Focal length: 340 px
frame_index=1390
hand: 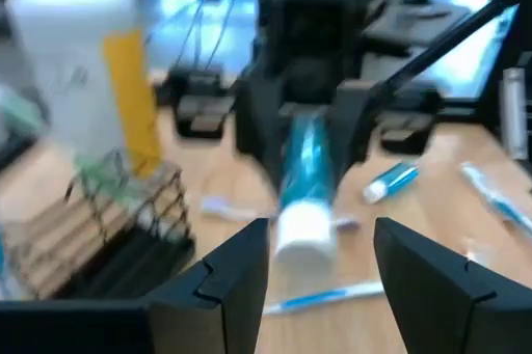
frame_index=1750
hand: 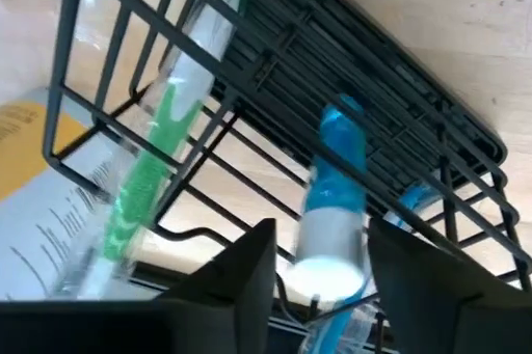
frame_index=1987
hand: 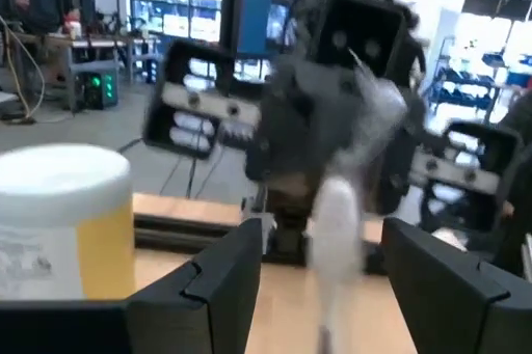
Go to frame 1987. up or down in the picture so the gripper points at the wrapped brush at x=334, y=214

up

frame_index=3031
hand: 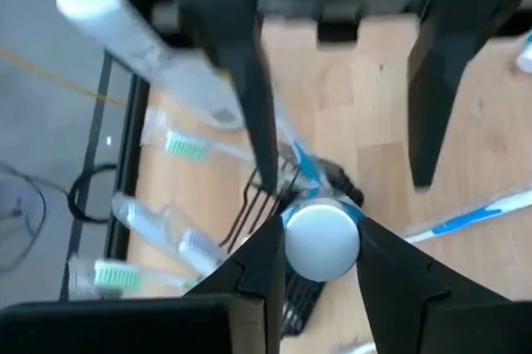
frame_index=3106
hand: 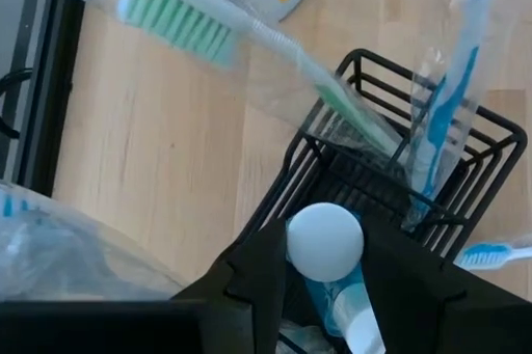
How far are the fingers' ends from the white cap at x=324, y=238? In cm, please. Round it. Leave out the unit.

2

